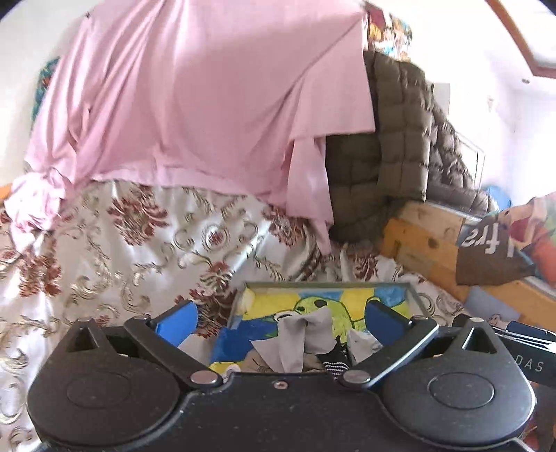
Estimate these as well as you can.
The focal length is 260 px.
Question: From this vantage point, how far off is the point at (401, 99)?
(a) 15.1 centimetres (b) 30.1 centimetres (c) 7.6 centimetres (d) 60.1 centimetres
Answer: (d)

Question: Please report the distance between the lens and the point at (368, 123).
(a) 92.9 centimetres (b) 66.0 centimetres (c) 46.9 centimetres (d) 130.8 centimetres
Answer: (b)

Question: how far away is the point at (223, 235) from the point at (368, 123)
(a) 50.2 centimetres (b) 15.6 centimetres (c) 28.0 centimetres
Answer: (a)

Question: I want to know how far the point at (479, 148) is from the point at (199, 81).
(a) 199.1 centimetres (b) 96.1 centimetres (c) 46.4 centimetres
Answer: (a)

Question: Camera distance of the point at (223, 235)?
(a) 14.6 centimetres (b) 28.7 centimetres (c) 56.6 centimetres (d) 111.5 centimetres
Answer: (c)

Question: Checking: how far is the point at (70, 167) from my camera right now?
(a) 60.0 centimetres (b) 33.0 centimetres
Answer: (a)

